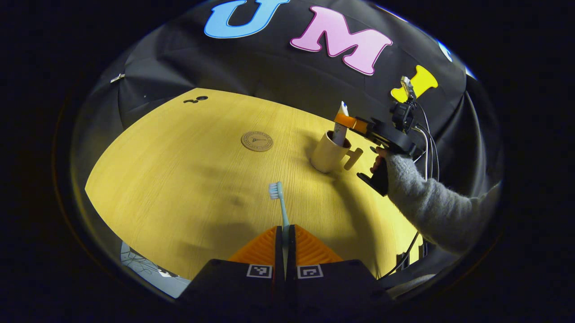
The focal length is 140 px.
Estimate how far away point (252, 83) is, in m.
0.535
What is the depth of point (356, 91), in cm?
49.9
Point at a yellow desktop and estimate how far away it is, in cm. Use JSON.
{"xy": [179, 180], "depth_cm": 25.1}
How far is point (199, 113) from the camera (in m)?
0.420
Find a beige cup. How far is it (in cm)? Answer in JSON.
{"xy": [328, 152], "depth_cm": 36.1}
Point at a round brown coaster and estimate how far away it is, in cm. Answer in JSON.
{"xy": [257, 141], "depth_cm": 41.3}
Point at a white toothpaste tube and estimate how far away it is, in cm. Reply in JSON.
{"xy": [340, 128], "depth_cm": 33.4}
